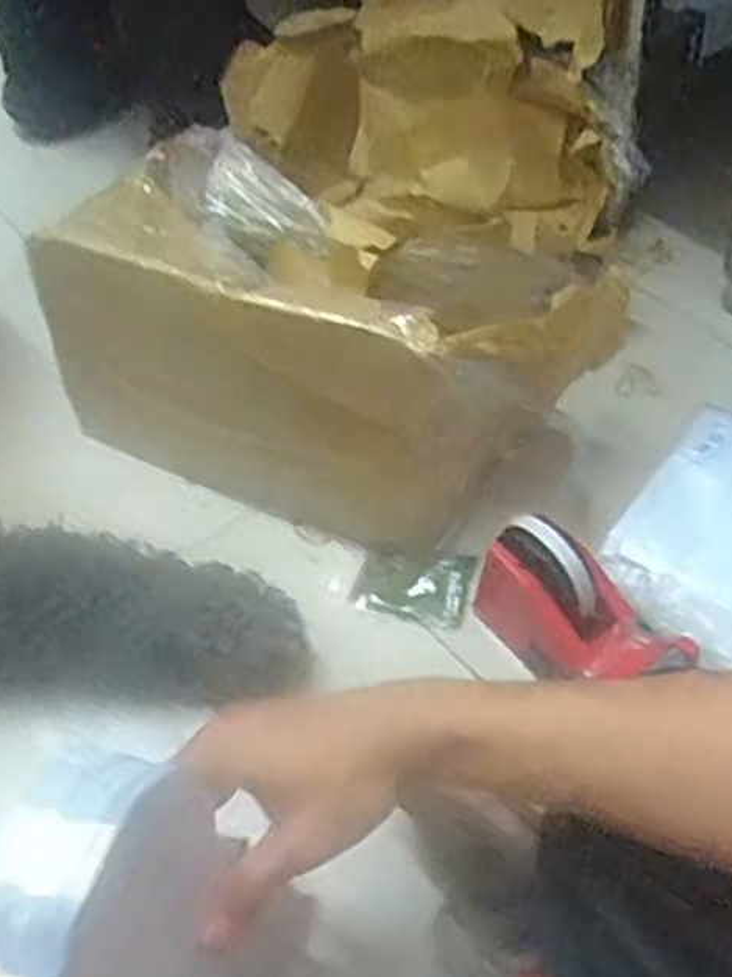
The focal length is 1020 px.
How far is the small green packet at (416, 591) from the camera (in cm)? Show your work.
Edge pixels: (349, 591), (474, 590)
True size ≈ 9.0 cm
Apparent size = √((474 − 349)² + (591 − 590)²) = 125 px
Distance = focal length × true size ÷ apparent size = 1020 × 9.0 ÷ 125 = 73.4 cm
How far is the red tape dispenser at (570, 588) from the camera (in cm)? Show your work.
Edge pixels: (513, 518), (685, 669)
True size ≈ 14.9 cm
Apparent size = √((685 − 513)² + (669 − 518)²) = 229 px
Distance = focal length × true size ÷ apparent size = 1020 × 14.9 ÷ 229 = 66.4 cm
